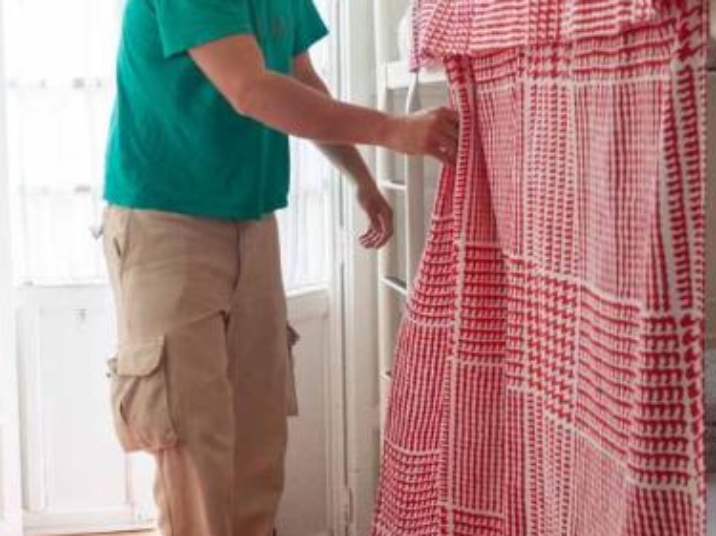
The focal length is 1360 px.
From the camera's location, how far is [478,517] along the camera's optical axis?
2363mm

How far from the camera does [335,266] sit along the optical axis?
3.28 m

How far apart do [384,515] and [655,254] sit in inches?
46.0

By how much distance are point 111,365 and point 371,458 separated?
3.12 feet

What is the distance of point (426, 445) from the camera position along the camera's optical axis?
8.34 ft

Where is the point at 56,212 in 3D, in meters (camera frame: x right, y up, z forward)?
(-0.82, 0.15, 3.64)

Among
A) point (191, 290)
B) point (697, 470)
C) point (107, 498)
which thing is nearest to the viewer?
point (697, 470)

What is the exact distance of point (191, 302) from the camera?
246 cm

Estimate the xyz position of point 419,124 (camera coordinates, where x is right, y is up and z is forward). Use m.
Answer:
(0.10, 0.25, 2.35)

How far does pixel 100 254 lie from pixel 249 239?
48.0 inches

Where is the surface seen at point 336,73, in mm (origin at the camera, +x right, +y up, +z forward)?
(-51, 461, 3193)

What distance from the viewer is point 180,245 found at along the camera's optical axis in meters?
2.46

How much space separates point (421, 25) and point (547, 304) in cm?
65

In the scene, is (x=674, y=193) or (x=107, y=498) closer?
(x=674, y=193)

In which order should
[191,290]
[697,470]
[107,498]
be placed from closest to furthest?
[697,470] → [191,290] → [107,498]

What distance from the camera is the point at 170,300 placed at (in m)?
2.44

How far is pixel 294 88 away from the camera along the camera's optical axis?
2.28m

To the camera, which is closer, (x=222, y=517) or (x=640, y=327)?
(x=640, y=327)

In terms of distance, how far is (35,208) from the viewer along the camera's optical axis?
3.63 meters

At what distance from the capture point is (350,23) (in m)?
3.16

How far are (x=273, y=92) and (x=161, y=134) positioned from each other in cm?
30

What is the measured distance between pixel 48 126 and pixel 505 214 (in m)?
1.75

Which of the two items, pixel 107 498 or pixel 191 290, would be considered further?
pixel 107 498
